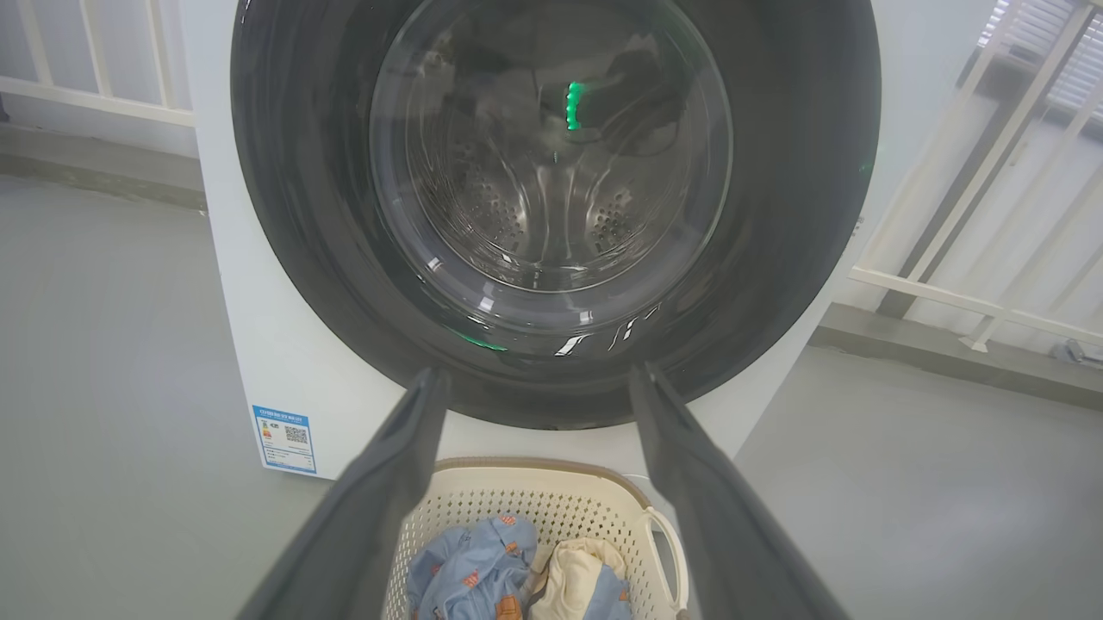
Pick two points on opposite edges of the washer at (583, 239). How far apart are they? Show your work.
True size ≈ 60.0 cm
Edge pixels: (214, 239), (865, 239)
Size in pixels = 865 − 214 = 651 px
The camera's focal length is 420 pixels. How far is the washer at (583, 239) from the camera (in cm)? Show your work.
Depth = focal length × true size / size in pixels = 420 × 60.0 / 651 = 38.7 cm
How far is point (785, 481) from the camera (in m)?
0.782
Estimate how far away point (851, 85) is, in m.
0.270
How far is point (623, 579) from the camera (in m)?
0.486
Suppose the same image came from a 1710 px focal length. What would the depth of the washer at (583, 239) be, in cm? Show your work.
Depth = focal length × true size / size in pixels = 1710 × 60.0 / 651 = 157.6 cm
